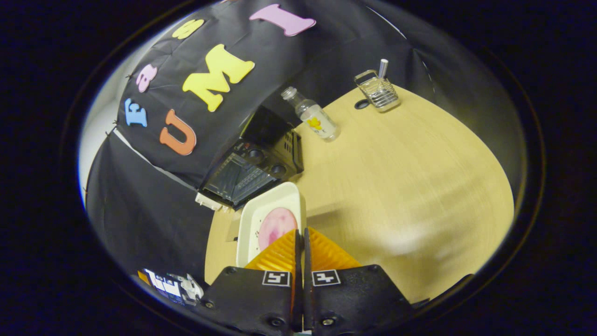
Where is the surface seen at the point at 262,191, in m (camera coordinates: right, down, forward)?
(-0.119, 0.075, 0.466)

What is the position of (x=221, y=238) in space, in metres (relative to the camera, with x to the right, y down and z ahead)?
(-0.368, 0.363, 0.576)

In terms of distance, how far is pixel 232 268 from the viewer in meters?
0.064

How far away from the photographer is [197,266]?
84.1cm

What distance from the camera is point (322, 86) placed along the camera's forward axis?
573 millimetres

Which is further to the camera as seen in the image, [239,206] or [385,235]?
[239,206]

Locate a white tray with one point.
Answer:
[258,218]

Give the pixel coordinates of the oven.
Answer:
[254, 170]

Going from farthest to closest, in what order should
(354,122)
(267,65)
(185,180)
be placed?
(185,180)
(267,65)
(354,122)

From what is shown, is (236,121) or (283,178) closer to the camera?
(283,178)

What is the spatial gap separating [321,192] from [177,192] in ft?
3.409

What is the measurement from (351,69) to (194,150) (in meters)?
1.051

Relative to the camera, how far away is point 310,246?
0.107 meters

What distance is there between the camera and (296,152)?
17.68 inches

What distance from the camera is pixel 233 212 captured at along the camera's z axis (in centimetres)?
62.5

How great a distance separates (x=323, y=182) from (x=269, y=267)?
0.278m

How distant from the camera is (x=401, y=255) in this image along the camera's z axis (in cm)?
14.3

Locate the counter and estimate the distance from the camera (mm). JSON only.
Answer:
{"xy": [410, 177], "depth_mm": 201}

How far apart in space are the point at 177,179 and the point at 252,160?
114.5 centimetres

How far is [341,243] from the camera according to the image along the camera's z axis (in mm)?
222
